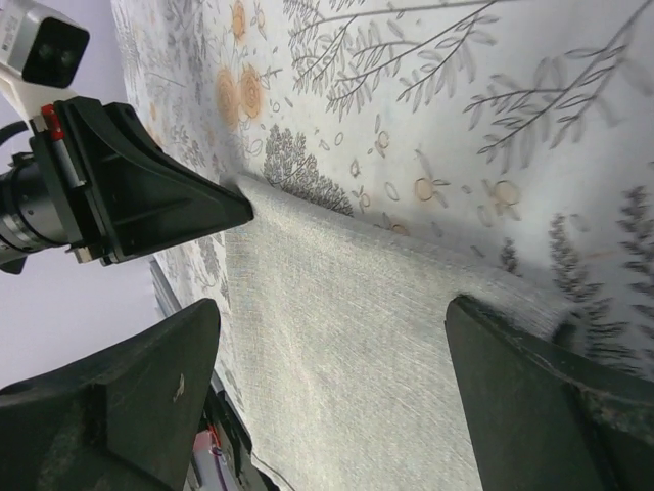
Query: In terms of distance to the camera, which is greater: the surface at (241, 407) or the surface at (290, 142)?
Result: the surface at (241, 407)
Query: How far from the camera would you say the surface at (139, 151) is?
Result: 27 cm
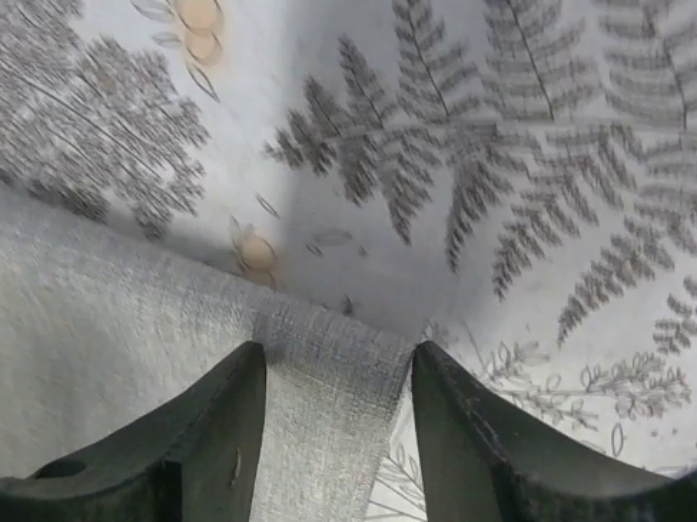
Query: In terms of distance to the camera, which is greater: the surface at (388, 52) or the surface at (256, 213)?
Result: the surface at (256, 213)
Query: How far from the camera would you say the surface at (407, 499) is?
Result: 18 cm
